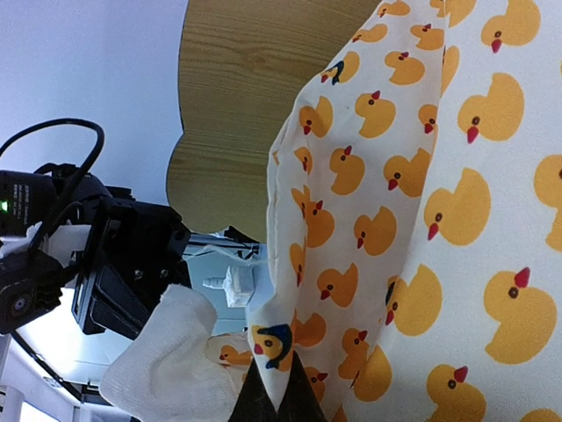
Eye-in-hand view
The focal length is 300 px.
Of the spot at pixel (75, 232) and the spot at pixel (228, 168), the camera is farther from the spot at pixel (228, 168).
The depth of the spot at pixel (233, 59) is 201 millimeters.
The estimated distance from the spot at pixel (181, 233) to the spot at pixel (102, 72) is 564 millimeters.
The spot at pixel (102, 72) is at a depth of 545 millimeters.
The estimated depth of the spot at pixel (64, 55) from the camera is 492 millimeters.
